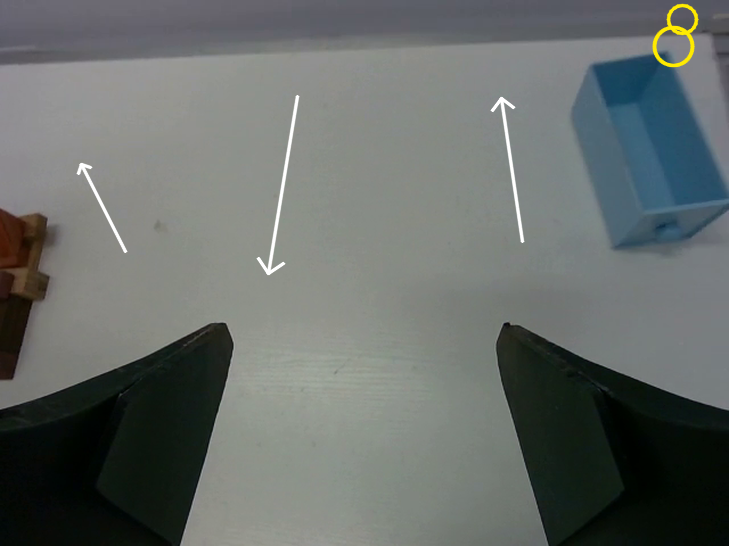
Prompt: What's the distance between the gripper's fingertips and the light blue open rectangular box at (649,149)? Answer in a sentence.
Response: The Euclidean distance from the gripper fingertips to the light blue open rectangular box at (649,149) is 44.1 cm.

